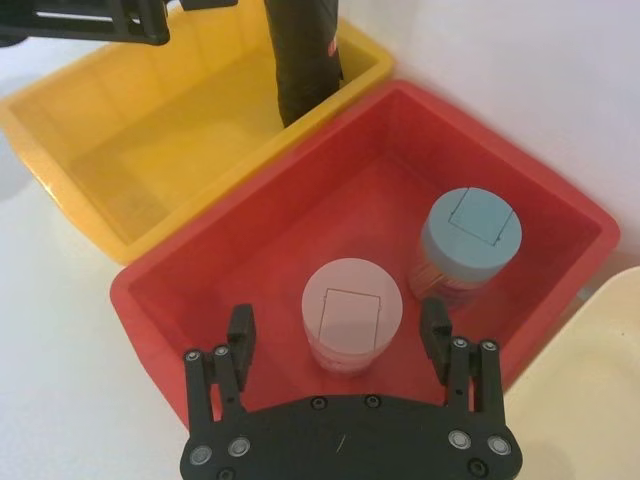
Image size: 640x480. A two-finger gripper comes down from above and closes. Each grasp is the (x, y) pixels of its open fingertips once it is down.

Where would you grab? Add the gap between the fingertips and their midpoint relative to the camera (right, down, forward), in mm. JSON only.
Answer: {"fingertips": [[286, 311], [414, 328]], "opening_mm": 71, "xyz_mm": [15, 44, 218]}

